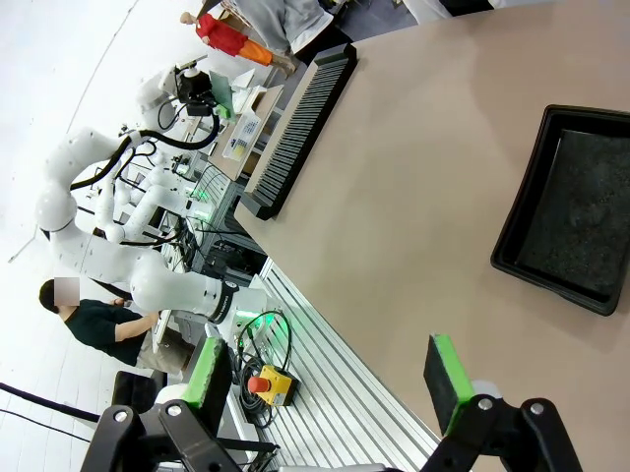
The point at (x=166, y=427) is at a depth of nine centimetres.
From the viewpoint of this photo, the point at (x=169, y=29) is three hundred ninety-nine centimetres away.
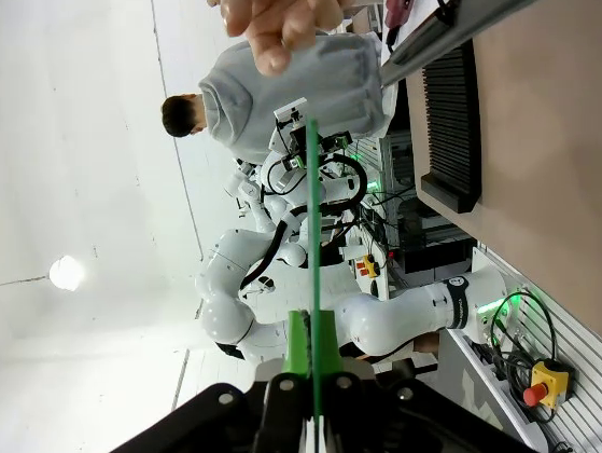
The point at (x=126, y=374) is at a depth of three hundred eighty-three centimetres.
From the viewpoint of this photo, the point at (x=47, y=261) is four hundred ninety-seven centimetres away.
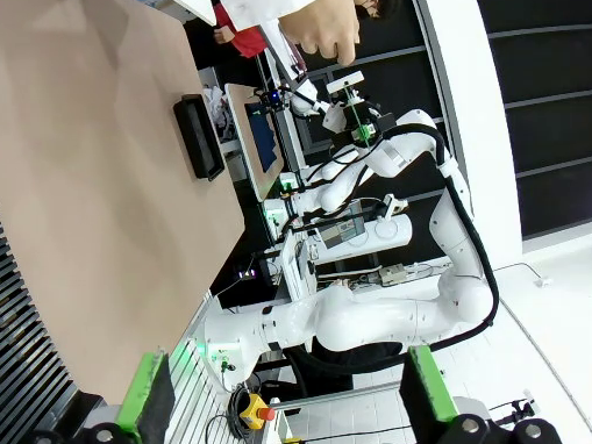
The point at (x=101, y=401) is at a depth of thirty-three centimetres.
From the viewpoint of this photo, the point at (x=283, y=230) is two hundred twenty-five centimetres away.
